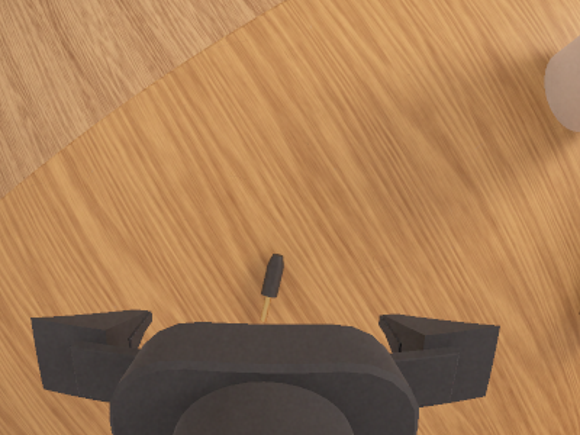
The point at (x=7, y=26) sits 101.5 cm from the camera.
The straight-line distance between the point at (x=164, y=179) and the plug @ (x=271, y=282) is 9.1 cm.
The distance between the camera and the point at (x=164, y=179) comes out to 24.2 cm.
